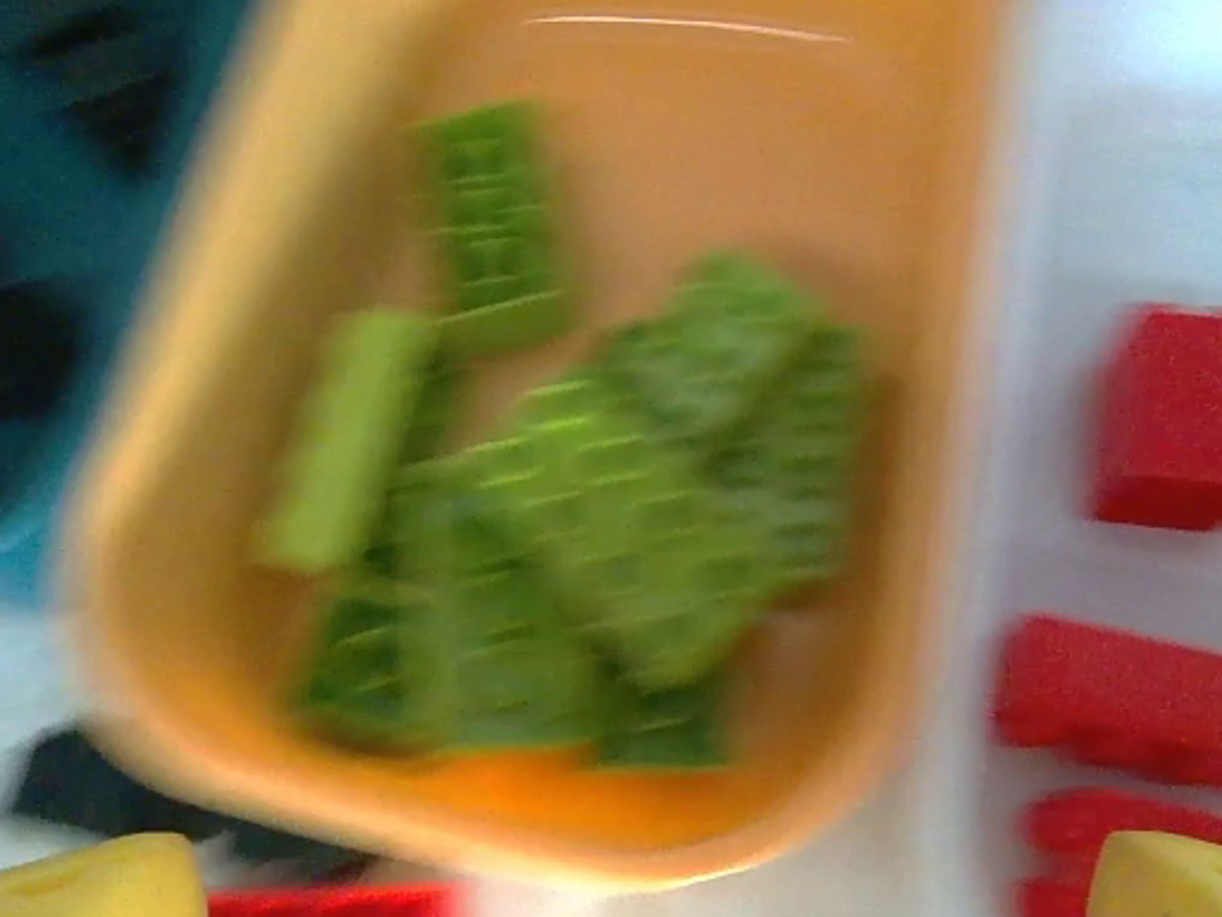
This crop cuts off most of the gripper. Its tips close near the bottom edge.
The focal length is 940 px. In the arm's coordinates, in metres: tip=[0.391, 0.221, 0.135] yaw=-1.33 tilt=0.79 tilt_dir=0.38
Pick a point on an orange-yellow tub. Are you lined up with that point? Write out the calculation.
Orange-yellow tub: pixel (189, 328)
Spot straight below the gripper: (700, 870)
Gap right in the image ≈ -0.106 m
Gap up in the image ≈ 0.108 m
Image right, in the arm's axes = (cos(yaw), sin(yaw)) = (cos(-1.33), sin(-1.33)) = (0.238, -0.971)
Image up, in the arm's axes = (-sin(yaw), cos(yaw)) = (0.971, 0.238)
Move = gap right × image right + gap up × image up = -0.106 × (0.238, -0.971) + 0.108 × (0.971, 0.238) = (0.080, 0.129) m
Target = tip + move = (0.391, 0.221) + (0.080, 0.129) = (0.471, 0.350) m
Distance to move = √(0.080² + 0.129²) = 0.152 m
Lined up (within 0.02 m)? 0.152 ≥ 0.02, so no
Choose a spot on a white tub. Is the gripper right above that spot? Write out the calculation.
White tub: pixel (1216, 161)
Spot straight below the gripper: (700, 870)
Gap right in the image ≈ 0.133 m
Gap up in the image ≈ 0.170 m
Image right, in the arm's axes = (cos(yaw), sin(yaw)) = (cos(-1.33), sin(-1.33)) = (0.238, -0.971)
Image up, in the arm's axes = (-sin(yaw), cos(yaw)) = (0.971, 0.238)
Move = gap right × image right + gap up × image up = 0.133 × (0.238, -0.971) + 0.170 × (0.971, 0.238) = (0.197, -0.089) m
Target = tip + move = (0.391, 0.221) + (0.197, -0.089) = (0.588, 0.132) m
Distance to move = √(0.197² + (-0.089)²) = 0.216 m
Lined up (within 0.02 m)? 0.216 ≥ 0.02, so no
